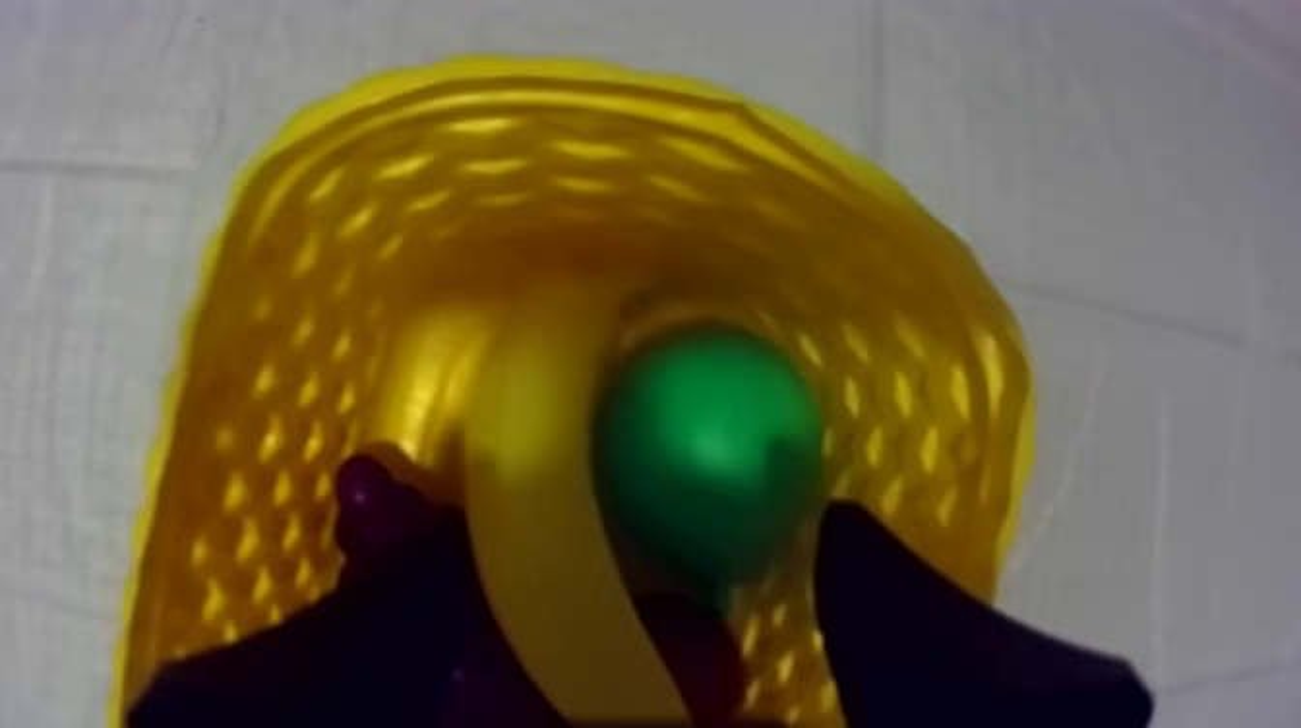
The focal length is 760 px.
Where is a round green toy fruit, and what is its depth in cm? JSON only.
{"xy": [707, 455], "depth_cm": 18.6}
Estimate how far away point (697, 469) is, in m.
0.19
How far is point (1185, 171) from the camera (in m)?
0.29
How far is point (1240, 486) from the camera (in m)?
0.29
